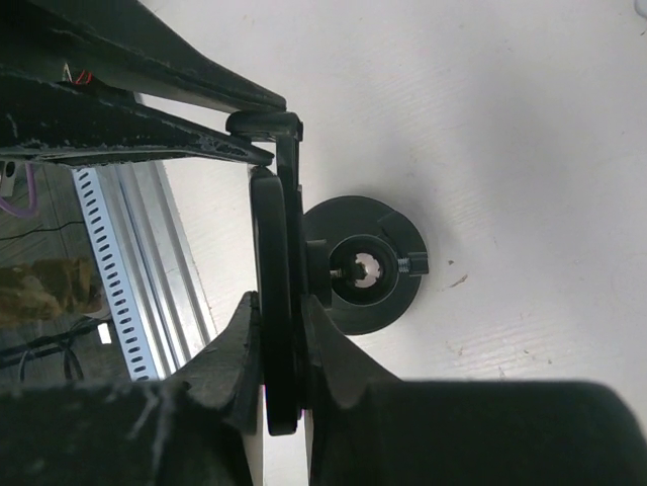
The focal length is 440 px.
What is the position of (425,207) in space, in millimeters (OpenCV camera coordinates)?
(81, -29, 360)

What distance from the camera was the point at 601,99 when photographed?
319 mm

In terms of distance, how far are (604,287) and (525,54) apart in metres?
0.18

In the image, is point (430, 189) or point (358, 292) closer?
point (358, 292)

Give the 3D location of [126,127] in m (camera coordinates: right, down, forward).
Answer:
(-0.052, -0.031, 0.113)

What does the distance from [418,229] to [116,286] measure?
1.091 ft

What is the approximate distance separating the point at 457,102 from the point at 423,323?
0.582ft

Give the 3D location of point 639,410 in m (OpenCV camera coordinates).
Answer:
(0.218, 0.116, 0.315)

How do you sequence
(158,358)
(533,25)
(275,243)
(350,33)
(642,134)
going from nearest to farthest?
(275,243) → (642,134) → (533,25) → (350,33) → (158,358)

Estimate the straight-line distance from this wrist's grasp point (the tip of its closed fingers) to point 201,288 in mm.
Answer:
311

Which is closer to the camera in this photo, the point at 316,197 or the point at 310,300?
the point at 310,300

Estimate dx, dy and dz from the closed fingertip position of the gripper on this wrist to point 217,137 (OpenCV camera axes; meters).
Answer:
(-0.021, -0.052, -0.014)

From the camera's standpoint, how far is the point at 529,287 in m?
0.34

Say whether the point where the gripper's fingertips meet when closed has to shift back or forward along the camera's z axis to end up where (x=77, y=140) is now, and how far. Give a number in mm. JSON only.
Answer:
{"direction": "back", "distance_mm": 46}

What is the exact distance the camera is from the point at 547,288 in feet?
1.09

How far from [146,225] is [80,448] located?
1.523 ft

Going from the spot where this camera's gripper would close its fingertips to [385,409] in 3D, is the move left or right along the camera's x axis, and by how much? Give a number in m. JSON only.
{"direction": "right", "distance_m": 0.017}

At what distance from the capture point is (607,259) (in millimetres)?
320

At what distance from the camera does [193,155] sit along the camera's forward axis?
5.46 inches

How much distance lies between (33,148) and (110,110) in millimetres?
22

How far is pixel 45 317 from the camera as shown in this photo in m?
0.93

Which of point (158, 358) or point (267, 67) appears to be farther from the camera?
point (158, 358)

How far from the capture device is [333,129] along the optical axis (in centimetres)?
38.4

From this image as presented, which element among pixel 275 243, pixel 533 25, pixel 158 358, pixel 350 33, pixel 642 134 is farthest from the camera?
pixel 158 358

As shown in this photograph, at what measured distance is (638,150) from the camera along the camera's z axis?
31.3 centimetres

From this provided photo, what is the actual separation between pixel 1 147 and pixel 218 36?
0.38 m

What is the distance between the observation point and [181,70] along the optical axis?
121 mm
